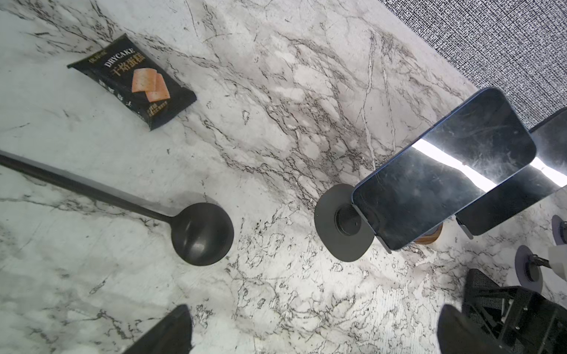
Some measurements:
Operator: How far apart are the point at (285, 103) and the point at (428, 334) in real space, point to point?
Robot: 31.3 cm or so.
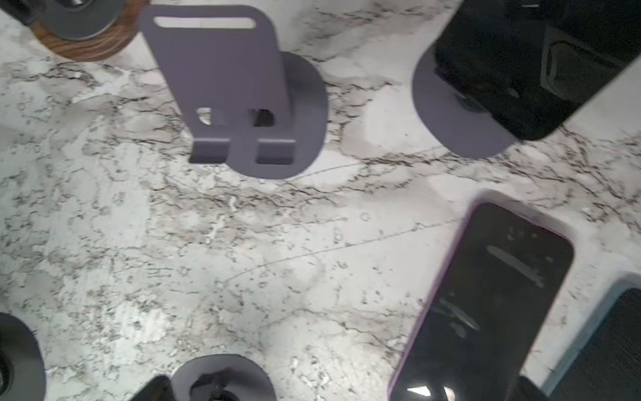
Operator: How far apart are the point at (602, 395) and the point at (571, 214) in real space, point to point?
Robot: 11.1 cm or so.
